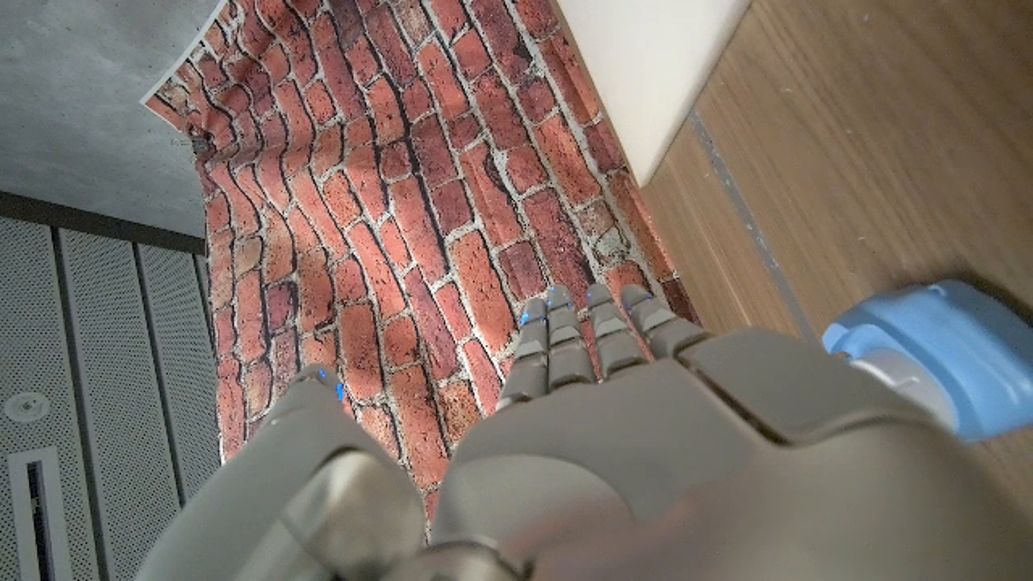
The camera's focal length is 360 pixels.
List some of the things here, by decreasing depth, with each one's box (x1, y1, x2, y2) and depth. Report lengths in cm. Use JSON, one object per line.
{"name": "brick pattern sheet", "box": [148, 0, 691, 505], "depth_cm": 66.1}
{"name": "white board", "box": [557, 0, 749, 186], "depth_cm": 31.5}

